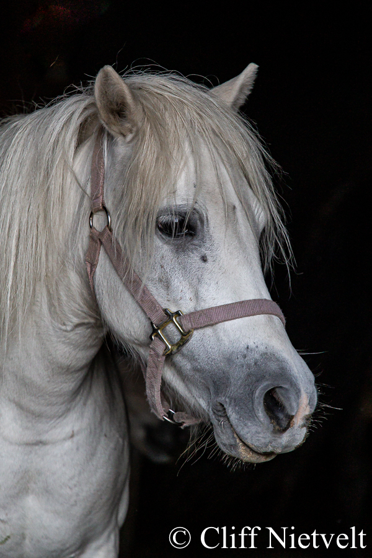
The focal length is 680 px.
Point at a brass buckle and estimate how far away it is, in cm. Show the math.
Location: (163, 338)
Edges: (167, 308), (173, 354)
Span in pixels = √((173 − 167)² + (354 − 308)²) = 46 px
Real span ≈ 6.2 cm
Depth = focal length × real span / span in pixels = 680 × 6.2 / 46 = 91.7 cm
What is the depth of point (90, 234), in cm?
96.2
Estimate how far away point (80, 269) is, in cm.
99.7
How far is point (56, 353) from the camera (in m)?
1.025
